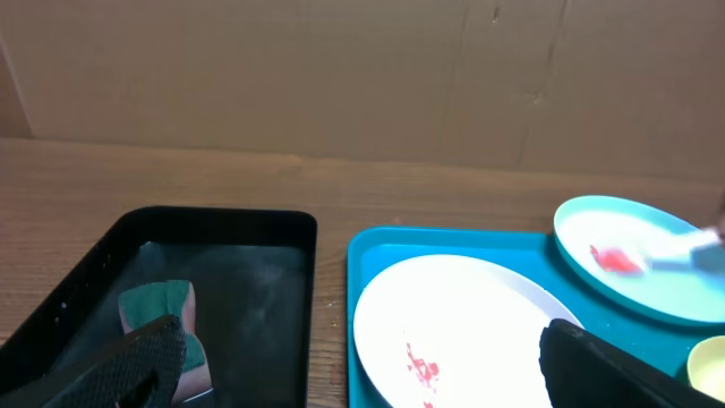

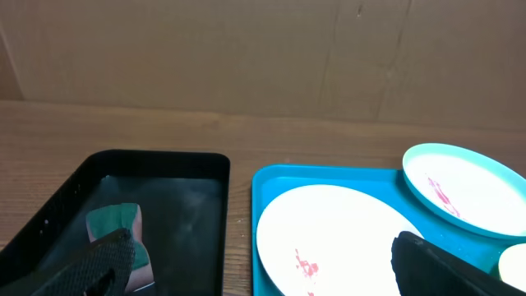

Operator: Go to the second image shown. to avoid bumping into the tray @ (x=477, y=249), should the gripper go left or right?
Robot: left
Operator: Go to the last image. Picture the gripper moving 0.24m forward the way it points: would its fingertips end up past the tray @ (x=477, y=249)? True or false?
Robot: true
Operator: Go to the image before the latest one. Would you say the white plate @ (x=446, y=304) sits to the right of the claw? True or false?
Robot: true
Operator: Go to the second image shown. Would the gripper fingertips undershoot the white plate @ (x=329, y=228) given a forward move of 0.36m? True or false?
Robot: false
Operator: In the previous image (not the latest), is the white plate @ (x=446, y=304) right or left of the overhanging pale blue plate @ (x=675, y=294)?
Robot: left
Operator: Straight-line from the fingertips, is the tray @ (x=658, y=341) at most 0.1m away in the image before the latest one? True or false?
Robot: false
